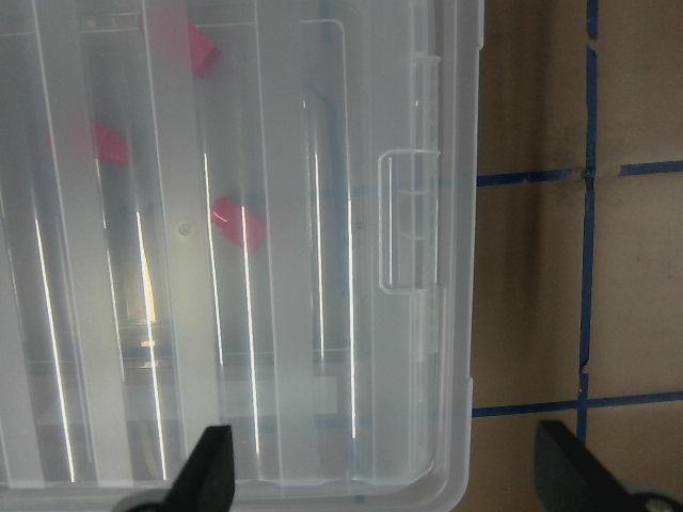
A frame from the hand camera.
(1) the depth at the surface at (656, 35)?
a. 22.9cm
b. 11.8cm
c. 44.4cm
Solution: c
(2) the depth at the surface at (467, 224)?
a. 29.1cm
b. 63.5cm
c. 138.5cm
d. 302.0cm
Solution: a
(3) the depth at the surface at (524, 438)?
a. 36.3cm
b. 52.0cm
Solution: b
